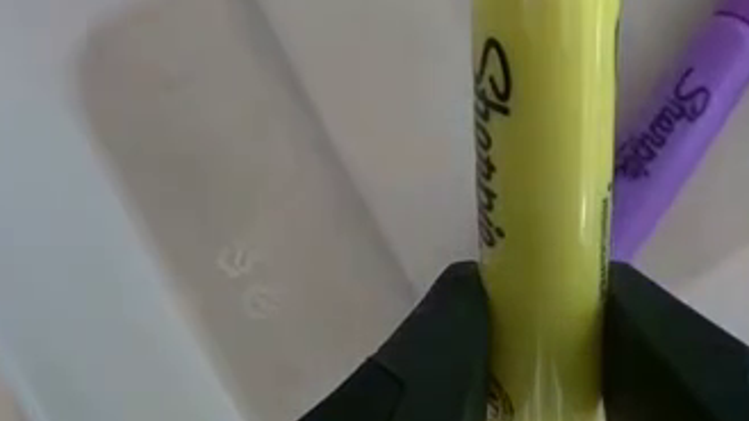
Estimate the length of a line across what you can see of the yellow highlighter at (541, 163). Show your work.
Physical size ≈ 1.8 cm
Edges: (476, 163), (613, 163)
Size in pixels = 613 - 476 = 137 px
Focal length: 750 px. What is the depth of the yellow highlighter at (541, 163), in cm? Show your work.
Depth = focal length * physical size / size in pixels = 750 * 1.8 / 137 = 9.9 cm
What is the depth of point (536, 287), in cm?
9.7
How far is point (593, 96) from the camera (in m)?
0.094
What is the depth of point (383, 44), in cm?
16.2
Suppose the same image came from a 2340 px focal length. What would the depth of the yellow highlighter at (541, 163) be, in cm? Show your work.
Depth = focal length * physical size / size in pixels = 2340 * 1.8 / 137 = 30.7 cm
